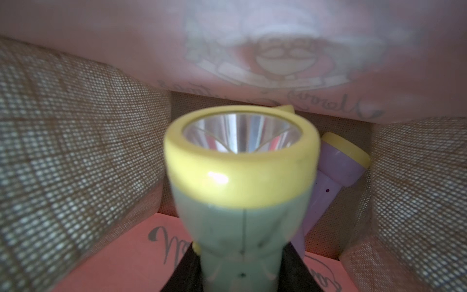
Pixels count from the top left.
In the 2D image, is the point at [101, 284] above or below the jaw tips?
Below.
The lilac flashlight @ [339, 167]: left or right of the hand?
Right.
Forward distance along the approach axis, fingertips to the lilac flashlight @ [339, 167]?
5.6 centimetres.
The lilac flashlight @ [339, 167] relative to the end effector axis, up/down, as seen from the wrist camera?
Up by 0.8 centimetres.
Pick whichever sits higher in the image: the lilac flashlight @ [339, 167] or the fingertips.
The lilac flashlight @ [339, 167].
